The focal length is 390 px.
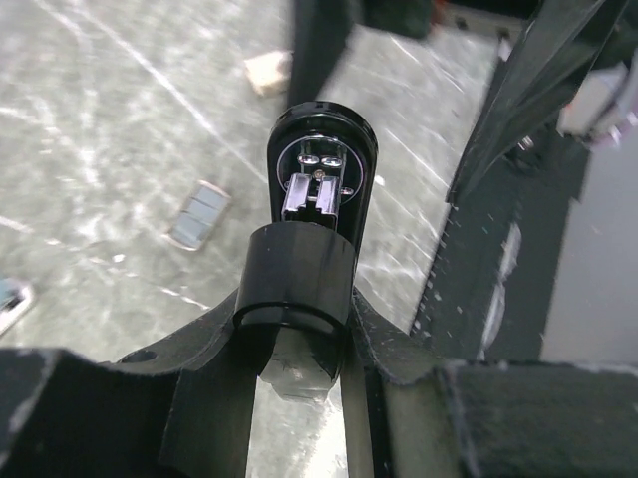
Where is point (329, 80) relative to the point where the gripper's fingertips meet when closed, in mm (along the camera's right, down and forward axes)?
(12, -98, 44)

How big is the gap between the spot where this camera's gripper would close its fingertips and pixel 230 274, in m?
0.201

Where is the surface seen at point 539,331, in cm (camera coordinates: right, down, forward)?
(20.2, 8.2, 35.2)

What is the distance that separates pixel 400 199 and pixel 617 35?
209 millimetres

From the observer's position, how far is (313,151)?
0.382ft

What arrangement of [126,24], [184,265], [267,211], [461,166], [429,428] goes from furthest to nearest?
[126,24]
[267,211]
[184,265]
[461,166]
[429,428]

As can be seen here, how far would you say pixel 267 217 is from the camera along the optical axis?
355mm

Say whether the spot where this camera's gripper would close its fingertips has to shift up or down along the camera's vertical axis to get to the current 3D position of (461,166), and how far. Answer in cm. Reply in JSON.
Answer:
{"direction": "up", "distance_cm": 4.6}

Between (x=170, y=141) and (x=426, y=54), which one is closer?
(x=170, y=141)

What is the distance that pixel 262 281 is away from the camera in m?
0.095

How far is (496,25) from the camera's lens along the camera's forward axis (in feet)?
0.577

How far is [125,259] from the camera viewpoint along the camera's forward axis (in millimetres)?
330

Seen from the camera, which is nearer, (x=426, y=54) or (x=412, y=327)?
(x=412, y=327)

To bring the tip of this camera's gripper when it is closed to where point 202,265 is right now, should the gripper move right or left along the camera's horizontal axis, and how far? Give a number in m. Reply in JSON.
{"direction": "left", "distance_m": 0.093}

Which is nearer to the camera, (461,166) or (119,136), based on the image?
(461,166)

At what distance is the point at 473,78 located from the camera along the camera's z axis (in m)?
0.425

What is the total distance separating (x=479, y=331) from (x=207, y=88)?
345 mm

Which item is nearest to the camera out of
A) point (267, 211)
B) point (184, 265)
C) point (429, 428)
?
point (429, 428)

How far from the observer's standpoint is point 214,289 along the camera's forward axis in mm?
332

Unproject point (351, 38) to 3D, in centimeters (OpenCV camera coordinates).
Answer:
(1.7, -10.2, 19.4)

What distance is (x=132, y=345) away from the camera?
0.313 m

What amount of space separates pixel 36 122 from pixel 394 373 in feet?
1.414

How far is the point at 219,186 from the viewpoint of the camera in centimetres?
35.7

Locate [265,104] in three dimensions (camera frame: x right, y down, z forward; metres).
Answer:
(-0.051, -0.136, 0.385)

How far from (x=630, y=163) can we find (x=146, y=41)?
1.715ft

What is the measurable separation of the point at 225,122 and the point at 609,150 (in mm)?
405
